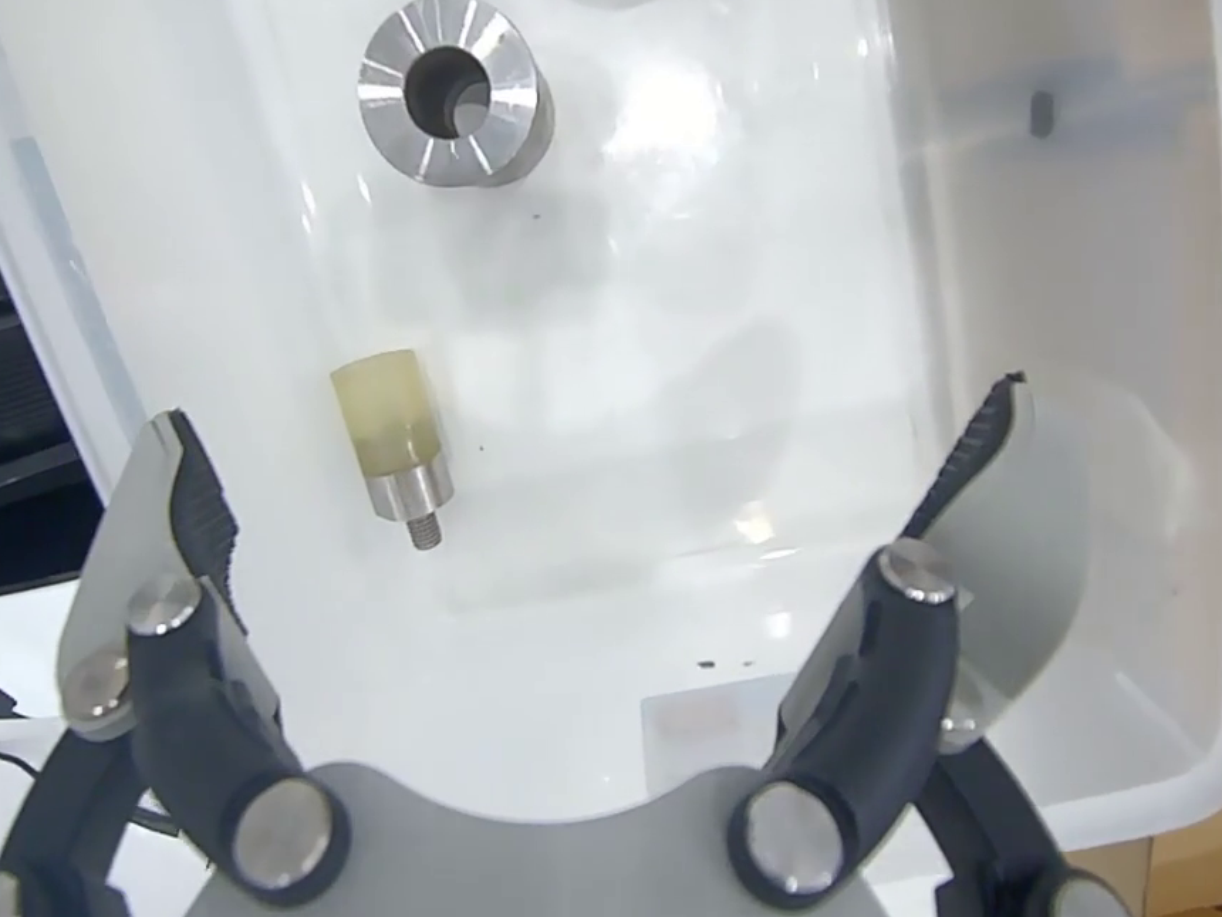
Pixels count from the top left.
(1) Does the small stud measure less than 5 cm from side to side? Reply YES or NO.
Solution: YES
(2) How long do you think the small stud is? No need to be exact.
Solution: 6 cm
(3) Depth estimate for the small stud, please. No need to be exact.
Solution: 20 cm
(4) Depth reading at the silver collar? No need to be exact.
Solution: 15 cm
